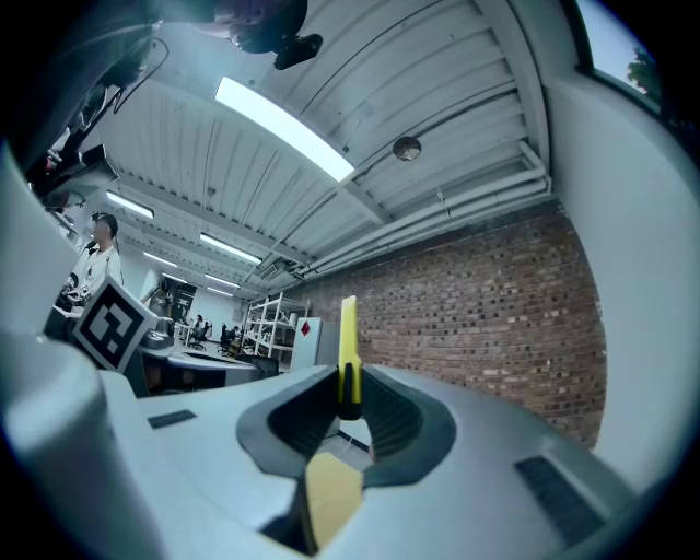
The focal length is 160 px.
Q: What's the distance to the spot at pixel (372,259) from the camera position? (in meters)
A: Approximately 2.348 meters.
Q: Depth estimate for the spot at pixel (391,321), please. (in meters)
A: The spot at pixel (391,321) sits about 1.820 meters away.
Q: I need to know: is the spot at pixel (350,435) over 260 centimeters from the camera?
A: Nope.
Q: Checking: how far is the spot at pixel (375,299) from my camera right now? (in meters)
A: The camera is 2.082 meters from the spot at pixel (375,299).
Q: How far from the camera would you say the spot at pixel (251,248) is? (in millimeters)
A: Depth: 3065 millimeters.
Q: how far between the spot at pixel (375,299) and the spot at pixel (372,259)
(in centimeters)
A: Just about 60.3 centimeters.
